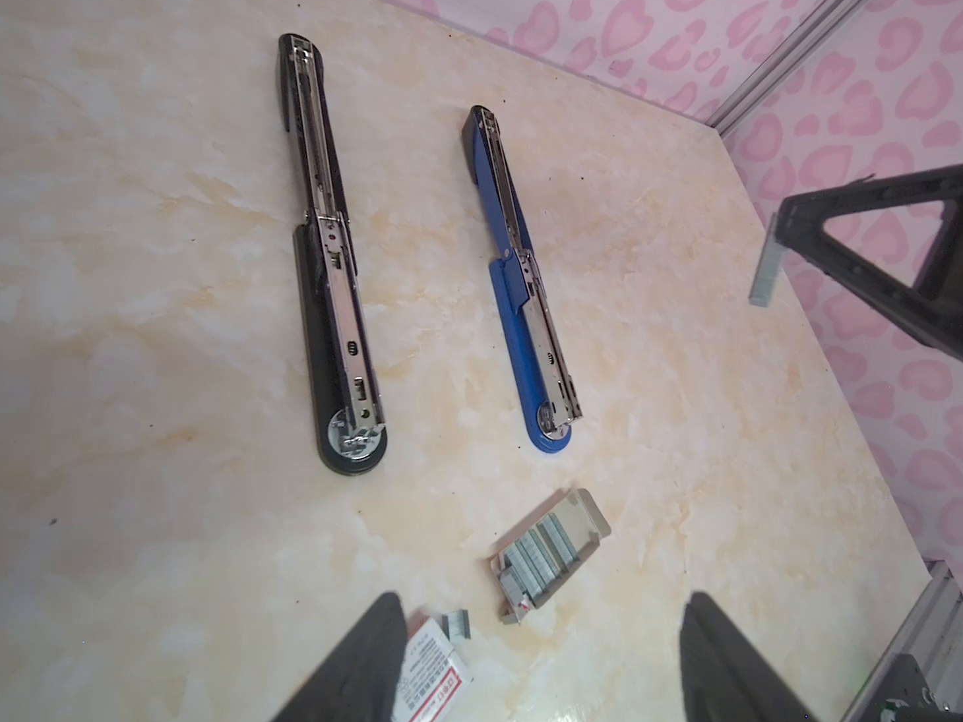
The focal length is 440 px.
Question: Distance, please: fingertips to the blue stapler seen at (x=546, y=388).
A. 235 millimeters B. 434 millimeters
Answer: A.

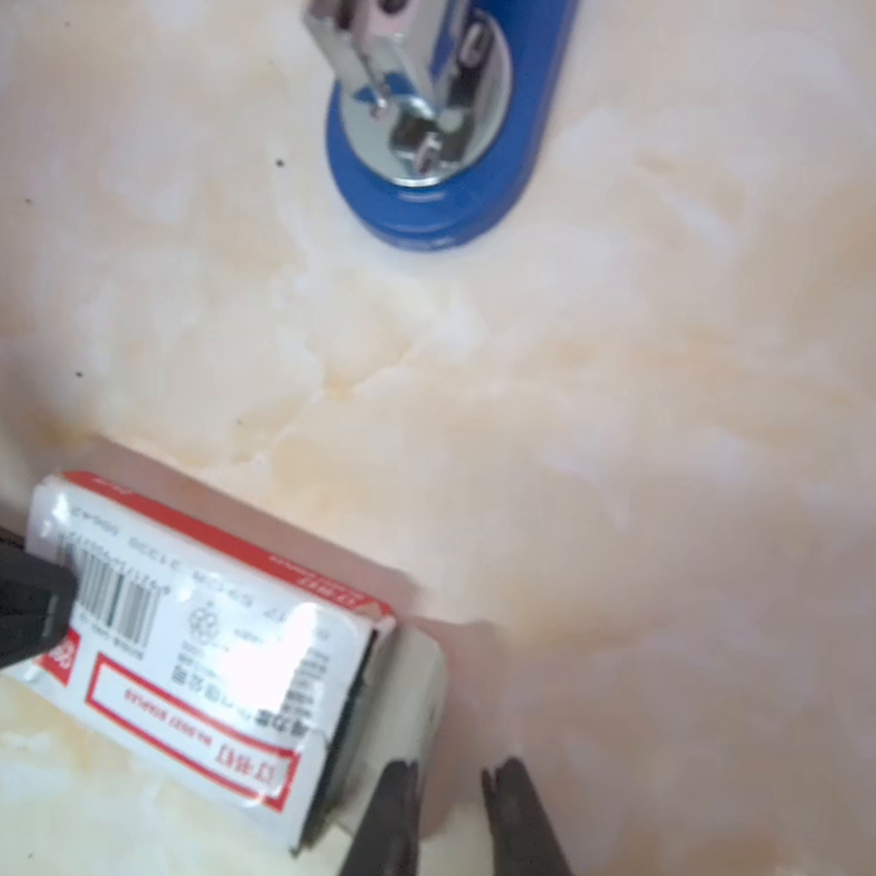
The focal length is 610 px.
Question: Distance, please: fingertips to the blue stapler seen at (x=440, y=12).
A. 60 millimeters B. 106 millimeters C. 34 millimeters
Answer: B.

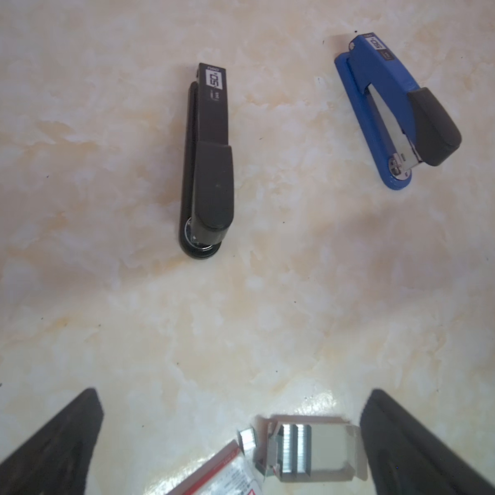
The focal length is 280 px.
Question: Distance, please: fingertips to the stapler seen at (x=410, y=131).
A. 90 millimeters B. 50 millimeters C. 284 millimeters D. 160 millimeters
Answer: C.

